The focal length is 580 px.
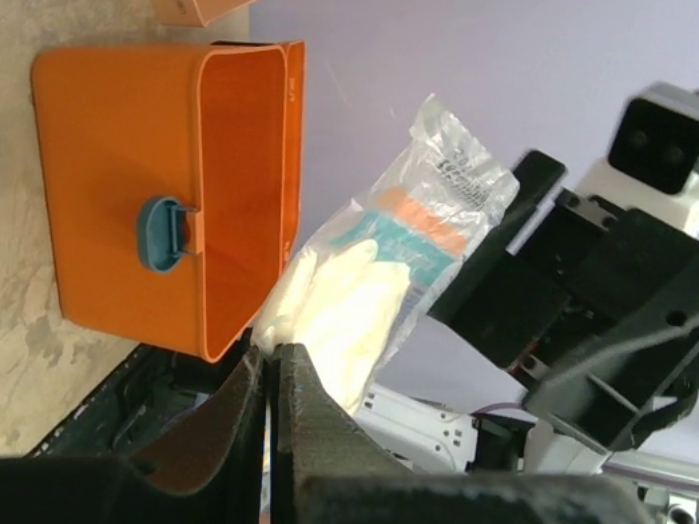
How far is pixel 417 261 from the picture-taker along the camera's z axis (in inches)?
6.19

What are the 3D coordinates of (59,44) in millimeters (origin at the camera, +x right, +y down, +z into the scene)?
(-200, -149, 379)

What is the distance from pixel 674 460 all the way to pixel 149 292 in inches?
29.02

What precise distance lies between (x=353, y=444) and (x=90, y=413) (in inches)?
18.21

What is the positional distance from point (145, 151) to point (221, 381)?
0.966 feet

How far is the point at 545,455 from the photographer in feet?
1.580

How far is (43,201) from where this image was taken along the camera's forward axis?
0.388 metres

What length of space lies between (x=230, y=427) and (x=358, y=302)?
0.224ft

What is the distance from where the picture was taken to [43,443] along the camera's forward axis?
427 mm

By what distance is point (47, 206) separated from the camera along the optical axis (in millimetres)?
391

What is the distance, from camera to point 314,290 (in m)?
0.144

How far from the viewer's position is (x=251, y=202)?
0.515 metres

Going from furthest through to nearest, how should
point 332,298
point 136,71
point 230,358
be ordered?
1. point 230,358
2. point 136,71
3. point 332,298

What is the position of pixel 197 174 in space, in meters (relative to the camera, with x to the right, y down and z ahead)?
(-0.094, -0.054, 0.347)

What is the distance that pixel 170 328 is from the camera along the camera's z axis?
396 millimetres

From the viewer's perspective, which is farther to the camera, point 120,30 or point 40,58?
point 120,30

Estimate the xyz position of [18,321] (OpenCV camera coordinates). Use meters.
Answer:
(-0.231, 0.041, 0.383)

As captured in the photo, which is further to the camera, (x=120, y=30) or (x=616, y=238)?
(x=120, y=30)

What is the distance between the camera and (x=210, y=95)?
0.487 m

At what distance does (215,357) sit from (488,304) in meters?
0.213

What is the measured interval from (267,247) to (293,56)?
0.729 ft

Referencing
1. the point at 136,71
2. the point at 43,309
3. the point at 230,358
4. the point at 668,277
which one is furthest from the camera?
the point at 230,358

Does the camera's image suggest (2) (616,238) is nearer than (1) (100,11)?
Yes
